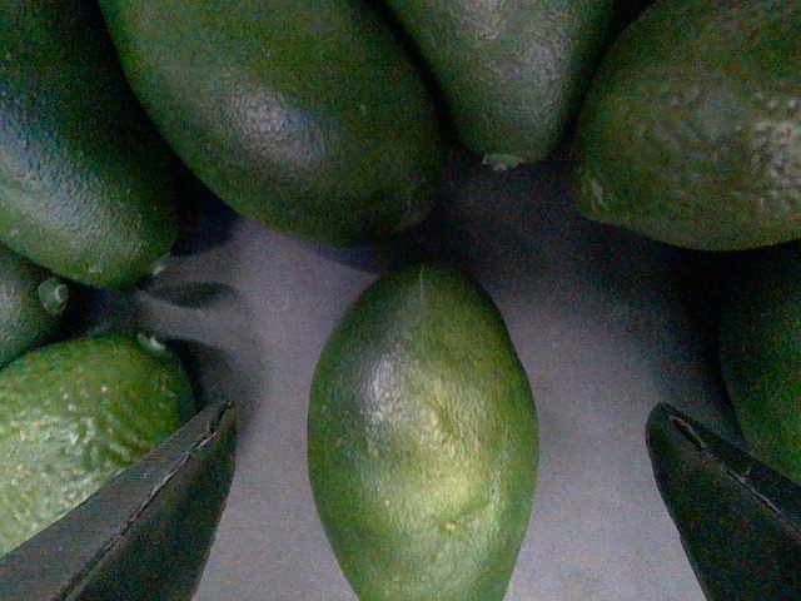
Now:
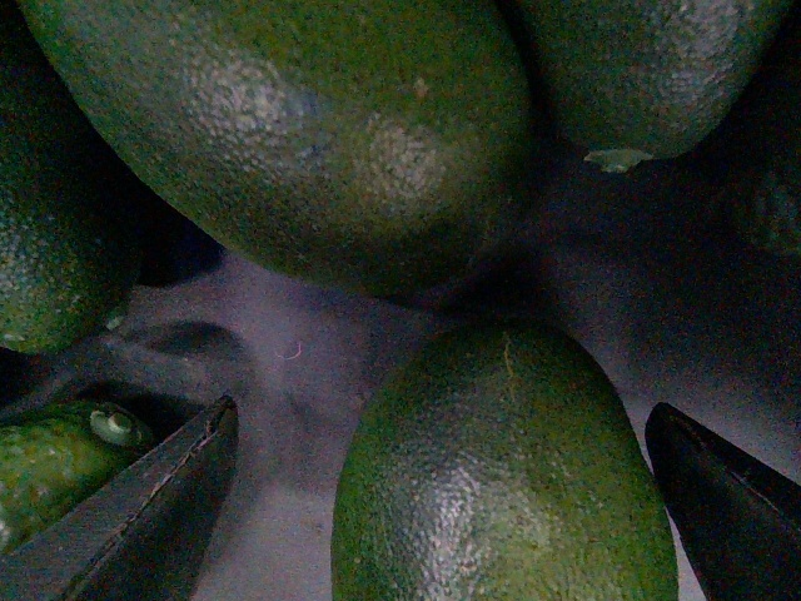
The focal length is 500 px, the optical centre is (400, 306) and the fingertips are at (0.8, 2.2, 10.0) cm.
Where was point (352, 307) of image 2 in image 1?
[326, 271]
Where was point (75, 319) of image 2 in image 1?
[136, 261]
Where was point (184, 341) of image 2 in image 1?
[201, 299]
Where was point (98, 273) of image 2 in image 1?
[153, 230]
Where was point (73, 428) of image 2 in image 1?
[126, 339]
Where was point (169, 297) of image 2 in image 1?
[190, 264]
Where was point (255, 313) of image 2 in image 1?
[255, 276]
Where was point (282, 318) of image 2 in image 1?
[275, 279]
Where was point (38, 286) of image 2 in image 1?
[116, 234]
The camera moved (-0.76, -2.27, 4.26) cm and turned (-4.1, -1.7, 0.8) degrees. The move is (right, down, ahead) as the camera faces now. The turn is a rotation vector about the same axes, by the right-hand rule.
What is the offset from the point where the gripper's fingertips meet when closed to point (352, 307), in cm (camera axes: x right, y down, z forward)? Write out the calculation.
In image 1: (326, 271)
Lens distortion: small
With the camera's turn undone = (326, 271) rotated by (4.1, 1.7, -0.8) degrees = (340, 236)
Parallax in y = 236 − 307 = -71 px
Pixels from centre = 236 − 306 = -70 px
Depth = (focal length × move down − pixels from centre × move ahead) ÷ parallax = (500 × (-2.27) − (-70) × 4.26) ÷ (-71) = (-1135 − (-298.2)) ÷ (-71) = -836.8 ÷ (-71) = 11.8 cm
Right of the camera = (x − centre x) × depth ÷ focal length = (352 − 400) × 11.8 ÷ 500 = -1.1 cm
Down from the camera = (y − centre y) × depth ÷ focal length = (307 − 306) × 11.8 ÷ 500 = 0.0 cm
Offset = (right, down, depth) − fingertips = (-1.1, 0.0, 11.8) − (0.8, 2.2, 10.0) = (-1.9, -2.2, 1.8) cm
Would the fingertips close on that exact spot? no
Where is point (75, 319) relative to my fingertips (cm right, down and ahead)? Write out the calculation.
In image 1: (136, 261)
Lens distortion: small
With the camera's turn undone = (136, 261) rotated by (4.1, 1.7, -0.8) degrees = (152, 229)
Parallax in y = 229 − 319 = -90 px
Pixels from centre = 229 − 306 = -77 px
Depth = (focal length × move down − pixels from centre × move ahead) ÷ parallax = (500 × (-2.27) − (-77) × 4.26) ÷ (-90) = (-1135 − (-328.02)) ÷ (-90) = -806.98 ÷ (-90) = 9.0 cm
Right of the camera = (x − centre x) × depth ÷ focal length = (75 − 400) × 9.0 ÷ 500 = -5.8 cm
Down from the camera = (y − centre y) × depth ÷ focal length = (319 − 306) × 9.0 ÷ 500 = 0.2 cm
Offset = (right, down, depth) − fingertips = (-5.8, 0.2, 9.0) − (0.8, 2.2, 10.0) = (-6.6, -2.0, -1.0) cm
Would the fingertips close on that exact spot? no
